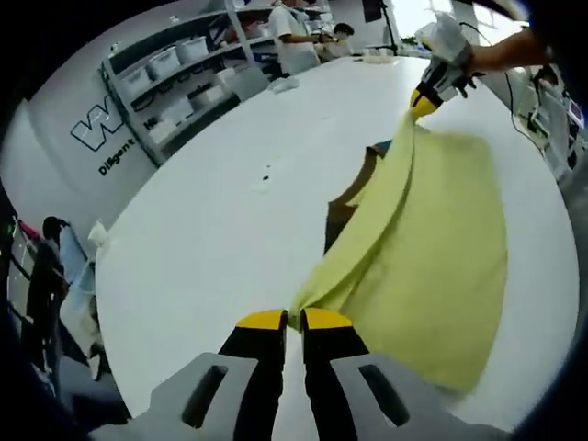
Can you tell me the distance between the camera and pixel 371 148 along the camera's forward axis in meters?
0.271

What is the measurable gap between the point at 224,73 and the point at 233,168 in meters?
2.127

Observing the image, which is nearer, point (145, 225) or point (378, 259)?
point (378, 259)

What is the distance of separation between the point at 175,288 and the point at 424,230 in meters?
0.306

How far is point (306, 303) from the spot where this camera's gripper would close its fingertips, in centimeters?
1.1

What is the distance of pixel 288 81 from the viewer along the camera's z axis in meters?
0.737

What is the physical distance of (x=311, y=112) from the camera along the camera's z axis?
1.487 ft

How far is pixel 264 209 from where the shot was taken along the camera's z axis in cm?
26.3

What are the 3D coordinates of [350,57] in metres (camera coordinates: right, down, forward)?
(0.497, -1.533, 1.319)

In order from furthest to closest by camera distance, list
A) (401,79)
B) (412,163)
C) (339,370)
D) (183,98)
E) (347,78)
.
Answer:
(183,98), (347,78), (401,79), (412,163), (339,370)

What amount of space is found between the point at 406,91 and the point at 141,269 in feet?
2.673

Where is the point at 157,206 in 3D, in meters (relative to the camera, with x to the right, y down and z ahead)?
(-0.355, -0.034, 0.401)

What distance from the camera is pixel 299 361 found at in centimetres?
13.4

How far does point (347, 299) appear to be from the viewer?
0.449 ft

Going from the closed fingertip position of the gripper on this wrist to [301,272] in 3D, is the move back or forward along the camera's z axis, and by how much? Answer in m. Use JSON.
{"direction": "forward", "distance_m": 0.066}

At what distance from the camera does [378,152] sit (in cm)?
26.2

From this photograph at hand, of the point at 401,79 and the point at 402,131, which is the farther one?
the point at 401,79

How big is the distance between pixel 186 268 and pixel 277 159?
0.782 ft

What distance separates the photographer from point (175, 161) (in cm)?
57.9

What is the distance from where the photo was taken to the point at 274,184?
11.55 inches

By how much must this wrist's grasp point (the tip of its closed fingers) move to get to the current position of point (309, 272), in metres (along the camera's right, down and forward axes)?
(0.014, 0.001, 0.063)

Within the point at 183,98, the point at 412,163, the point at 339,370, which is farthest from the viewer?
the point at 183,98

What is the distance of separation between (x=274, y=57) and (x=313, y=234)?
3626 mm

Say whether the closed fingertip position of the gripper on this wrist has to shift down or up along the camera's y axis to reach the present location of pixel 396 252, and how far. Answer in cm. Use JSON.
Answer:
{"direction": "up", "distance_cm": 2.4}

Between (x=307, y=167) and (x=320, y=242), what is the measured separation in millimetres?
139

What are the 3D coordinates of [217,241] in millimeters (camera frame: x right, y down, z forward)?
(-111, 30, 253)

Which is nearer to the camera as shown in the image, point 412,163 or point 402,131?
point 412,163
